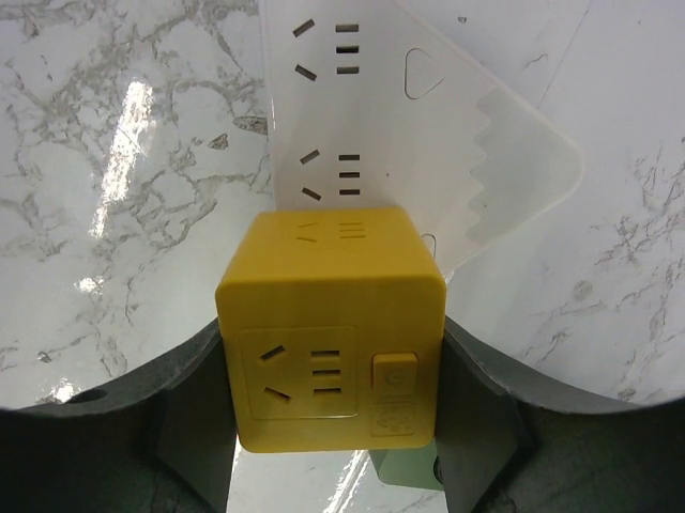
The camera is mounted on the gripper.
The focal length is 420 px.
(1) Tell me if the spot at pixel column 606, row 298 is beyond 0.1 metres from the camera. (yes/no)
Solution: yes
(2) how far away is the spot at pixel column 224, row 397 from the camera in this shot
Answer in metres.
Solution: 0.112
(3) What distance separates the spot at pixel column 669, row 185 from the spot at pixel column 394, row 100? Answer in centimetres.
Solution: 17.5
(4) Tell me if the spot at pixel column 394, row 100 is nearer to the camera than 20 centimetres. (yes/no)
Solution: yes
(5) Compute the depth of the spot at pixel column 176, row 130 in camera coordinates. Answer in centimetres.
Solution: 16.8
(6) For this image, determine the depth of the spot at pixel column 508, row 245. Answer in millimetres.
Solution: 217
